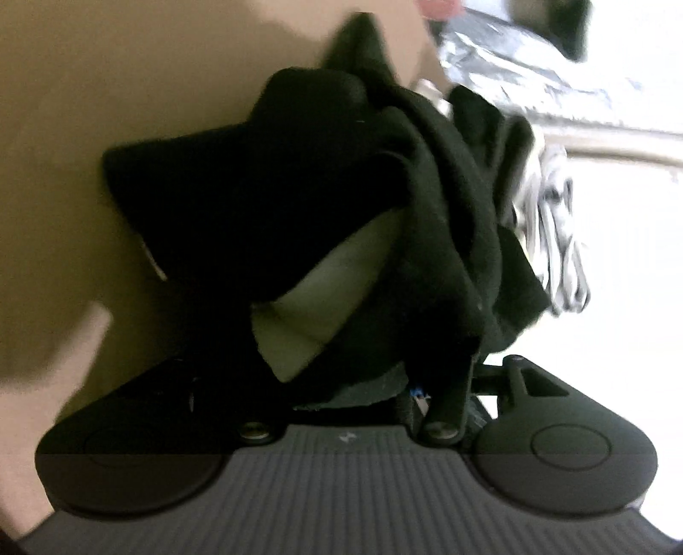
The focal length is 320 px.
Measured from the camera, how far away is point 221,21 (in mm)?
103

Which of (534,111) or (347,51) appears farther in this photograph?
(534,111)

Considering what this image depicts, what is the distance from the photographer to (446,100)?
0.342 metres

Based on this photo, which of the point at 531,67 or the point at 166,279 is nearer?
the point at 166,279

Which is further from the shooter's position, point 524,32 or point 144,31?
point 524,32

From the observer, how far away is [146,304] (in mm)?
101

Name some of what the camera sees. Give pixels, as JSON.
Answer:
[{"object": "crumpled black garment", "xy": [265, 205]}]

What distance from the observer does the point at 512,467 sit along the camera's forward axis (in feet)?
0.152

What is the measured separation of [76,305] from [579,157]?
1.398 metres

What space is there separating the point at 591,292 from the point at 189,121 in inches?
17.19

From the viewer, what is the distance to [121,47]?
0.228 ft

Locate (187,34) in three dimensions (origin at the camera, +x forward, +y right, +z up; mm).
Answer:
(91, -65, 94)

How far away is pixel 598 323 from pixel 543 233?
802mm

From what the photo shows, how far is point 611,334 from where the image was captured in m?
1.019

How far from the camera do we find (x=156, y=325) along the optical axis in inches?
4.11

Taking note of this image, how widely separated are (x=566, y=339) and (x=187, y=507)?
43.35 inches

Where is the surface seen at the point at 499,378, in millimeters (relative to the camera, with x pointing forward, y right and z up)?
(83, 45, -33)

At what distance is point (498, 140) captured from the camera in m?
0.304
